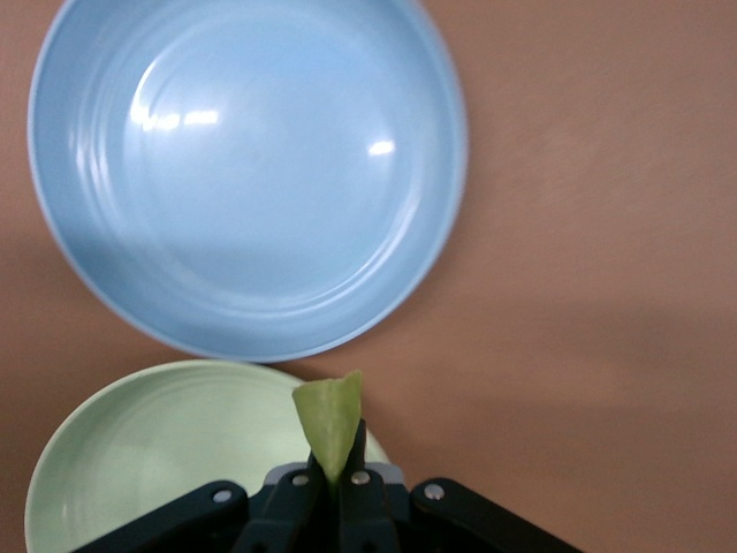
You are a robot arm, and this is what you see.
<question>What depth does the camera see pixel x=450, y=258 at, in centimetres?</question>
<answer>23.7</answer>
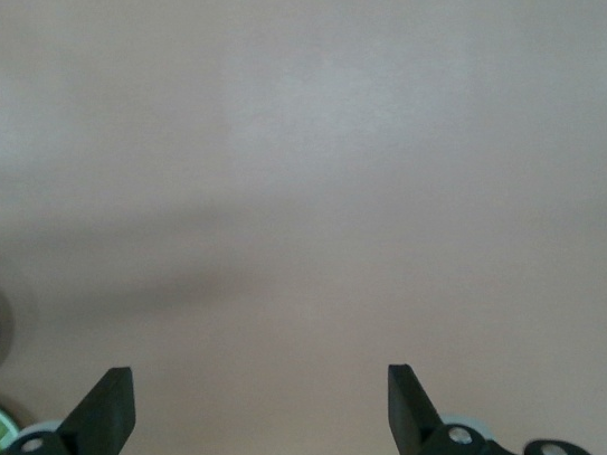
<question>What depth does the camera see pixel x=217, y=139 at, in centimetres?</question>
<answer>58.0</answer>
